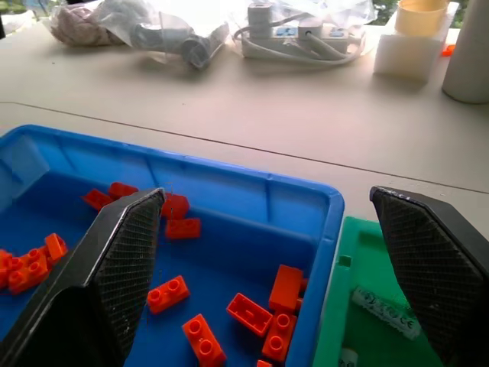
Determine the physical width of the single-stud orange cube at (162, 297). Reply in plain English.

The single-stud orange cube at (162, 297) has a width of 0.6 inches.

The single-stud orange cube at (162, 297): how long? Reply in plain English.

A ruler laid along the single-stud orange cube at (162, 297) would read about 1.2 inches.

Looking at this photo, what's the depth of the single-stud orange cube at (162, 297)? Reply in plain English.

The single-stud orange cube at (162, 297) has a depth from the camera of 8.8 inches.

